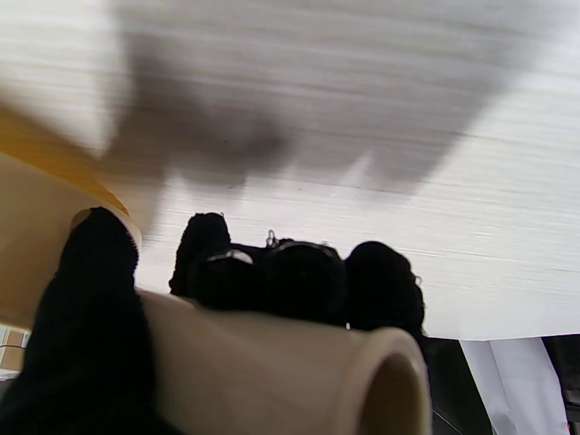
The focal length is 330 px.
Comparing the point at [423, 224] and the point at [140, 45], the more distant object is the point at [423, 224].
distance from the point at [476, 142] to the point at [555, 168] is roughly 0.031 m
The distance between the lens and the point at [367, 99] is 0.088 m.
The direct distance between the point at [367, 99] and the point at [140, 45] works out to 0.057 m.
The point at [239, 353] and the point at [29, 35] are 0.086 m apart.
